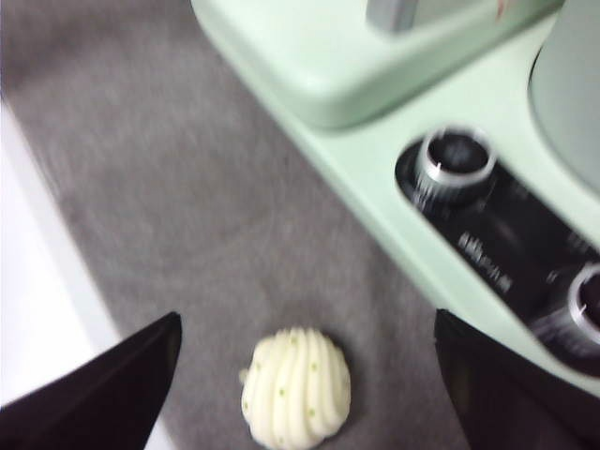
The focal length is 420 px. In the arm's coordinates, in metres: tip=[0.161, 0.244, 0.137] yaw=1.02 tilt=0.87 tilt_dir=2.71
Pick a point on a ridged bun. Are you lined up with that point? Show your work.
Ridged bun: pixel (295, 384)
Spot straight below the gripper: (333, 373)
Error right in the picture ≈ -0.017 m
Error up in the picture ≈ -0.006 m
Picture right, in the arm's axes = (cos(yaw), sin(yaw)) = (cos(1.02), sin(1.02)) = (0.523, 0.852)
Picture up, in the arm's axes = (-sin(yaw), cos(yaw)) = (-0.852, 0.523)
Move = error right · picture right + error up · picture up = -0.017 · (0.523, 0.852) + (-0.006) · (-0.852, 0.523) = (-0.004, -0.018) m
New position = tip + move = (0.161, 0.244) + (-0.004, -0.018) = (0.157, 0.226) m
Length of the move = √((-0.004)² + (-0.018)²) = 0.018 m
Lined up (within 0.02 m)? 0.018 < 0.02, so yes
